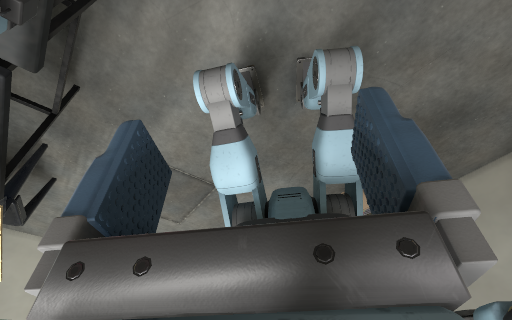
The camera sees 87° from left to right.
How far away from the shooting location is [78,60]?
1222mm

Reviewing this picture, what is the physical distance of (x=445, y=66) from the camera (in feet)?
4.077

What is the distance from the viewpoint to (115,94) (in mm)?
1353

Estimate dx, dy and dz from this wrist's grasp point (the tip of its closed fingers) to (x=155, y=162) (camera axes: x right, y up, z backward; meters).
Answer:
(-0.047, -0.013, -0.001)

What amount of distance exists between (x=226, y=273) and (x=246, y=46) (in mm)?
1228

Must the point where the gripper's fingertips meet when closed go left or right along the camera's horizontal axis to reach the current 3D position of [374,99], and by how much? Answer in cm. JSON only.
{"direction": "right", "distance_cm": 4.7}

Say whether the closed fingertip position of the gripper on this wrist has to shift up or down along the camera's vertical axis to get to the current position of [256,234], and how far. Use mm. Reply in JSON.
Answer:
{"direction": "down", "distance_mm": 30}

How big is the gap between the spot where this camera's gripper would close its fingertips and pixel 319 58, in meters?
0.675

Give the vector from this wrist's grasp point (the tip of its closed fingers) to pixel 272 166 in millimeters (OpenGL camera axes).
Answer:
(108, -53, -1615)

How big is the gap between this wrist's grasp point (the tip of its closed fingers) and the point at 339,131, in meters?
0.676

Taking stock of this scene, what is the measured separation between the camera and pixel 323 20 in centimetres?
109.7

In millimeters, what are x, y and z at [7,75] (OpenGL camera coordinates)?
(-490, 167, -537)

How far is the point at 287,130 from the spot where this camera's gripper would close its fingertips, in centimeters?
141.3

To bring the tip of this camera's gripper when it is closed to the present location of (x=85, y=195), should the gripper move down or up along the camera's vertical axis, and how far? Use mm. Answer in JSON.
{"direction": "down", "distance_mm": 24}

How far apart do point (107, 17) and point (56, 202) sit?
1589 mm

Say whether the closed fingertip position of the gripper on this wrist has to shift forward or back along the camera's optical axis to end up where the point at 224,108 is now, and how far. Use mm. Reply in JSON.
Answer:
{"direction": "forward", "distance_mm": 662}

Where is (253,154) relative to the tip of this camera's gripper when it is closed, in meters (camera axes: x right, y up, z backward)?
(-0.006, 0.005, -0.699)

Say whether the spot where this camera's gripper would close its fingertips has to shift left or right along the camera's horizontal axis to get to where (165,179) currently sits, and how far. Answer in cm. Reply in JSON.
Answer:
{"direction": "left", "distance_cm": 4.5}

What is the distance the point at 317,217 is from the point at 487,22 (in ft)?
3.619

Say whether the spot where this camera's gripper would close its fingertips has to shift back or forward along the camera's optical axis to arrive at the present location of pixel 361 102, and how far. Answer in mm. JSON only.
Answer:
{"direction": "back", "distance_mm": 21}
